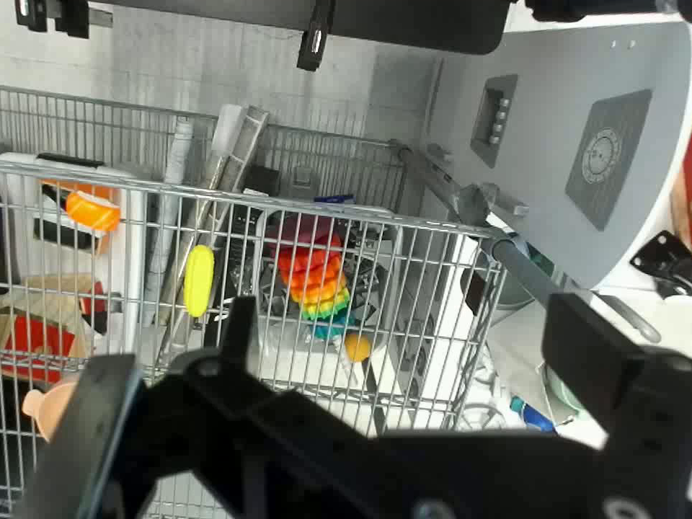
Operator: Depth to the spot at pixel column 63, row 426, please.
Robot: 9.4 centimeters.
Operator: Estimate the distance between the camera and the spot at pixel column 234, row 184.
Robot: 110.0 centimeters.
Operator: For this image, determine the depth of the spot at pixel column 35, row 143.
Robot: 120.3 centimeters.
